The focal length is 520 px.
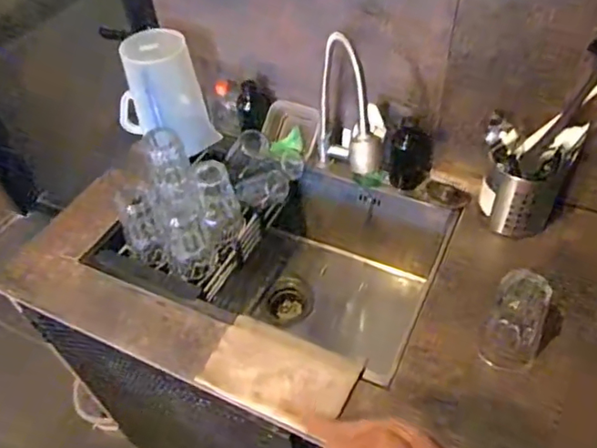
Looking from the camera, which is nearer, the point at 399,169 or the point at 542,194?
the point at 542,194

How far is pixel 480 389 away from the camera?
2.515ft

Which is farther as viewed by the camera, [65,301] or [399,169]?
[399,169]

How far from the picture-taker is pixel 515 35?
2.697 ft

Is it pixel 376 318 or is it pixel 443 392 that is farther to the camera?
pixel 376 318

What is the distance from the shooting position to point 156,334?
0.804 metres

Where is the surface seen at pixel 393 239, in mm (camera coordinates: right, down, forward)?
(194, 32, 1062)

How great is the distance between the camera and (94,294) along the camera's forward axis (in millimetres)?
888

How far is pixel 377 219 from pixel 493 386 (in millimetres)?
406

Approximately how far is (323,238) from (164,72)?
51.8 centimetres

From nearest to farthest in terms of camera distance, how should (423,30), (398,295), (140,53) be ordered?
(423,30), (140,53), (398,295)

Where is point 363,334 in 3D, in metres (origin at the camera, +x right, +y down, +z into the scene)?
(0.174, 0.295, 1.396)

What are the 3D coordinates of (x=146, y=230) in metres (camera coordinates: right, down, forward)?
(-0.267, 0.012, 0.935)

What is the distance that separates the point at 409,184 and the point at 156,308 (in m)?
0.511

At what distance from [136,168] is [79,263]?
19.1 cm

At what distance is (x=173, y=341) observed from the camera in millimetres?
789

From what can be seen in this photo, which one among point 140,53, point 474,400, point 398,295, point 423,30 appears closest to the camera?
point 474,400

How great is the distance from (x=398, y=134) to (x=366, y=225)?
0.726 ft

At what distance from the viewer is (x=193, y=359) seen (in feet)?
2.494

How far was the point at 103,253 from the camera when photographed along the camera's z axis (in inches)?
38.35

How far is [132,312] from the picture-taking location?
0.856 metres

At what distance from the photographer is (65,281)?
0.890 meters

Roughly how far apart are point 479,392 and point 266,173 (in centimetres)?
52.6
